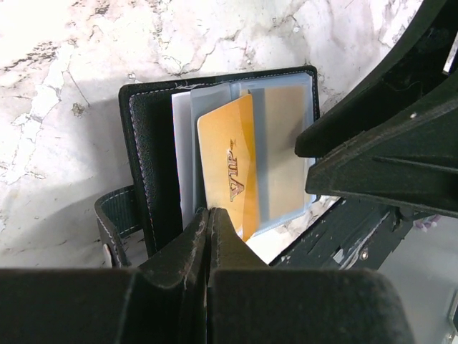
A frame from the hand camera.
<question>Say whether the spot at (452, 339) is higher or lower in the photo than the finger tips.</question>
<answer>The spot at (452, 339) is lower in the photo.</answer>
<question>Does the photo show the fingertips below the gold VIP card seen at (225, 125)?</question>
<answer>Yes.</answer>
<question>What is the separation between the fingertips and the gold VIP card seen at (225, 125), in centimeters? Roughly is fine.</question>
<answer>Roughly 4 centimeters.</answer>
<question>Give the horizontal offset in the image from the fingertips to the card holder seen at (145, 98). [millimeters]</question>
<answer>Just about 26 millimeters to the left.</answer>
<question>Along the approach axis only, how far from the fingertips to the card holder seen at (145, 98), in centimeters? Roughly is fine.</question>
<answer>About 2 centimeters.</answer>
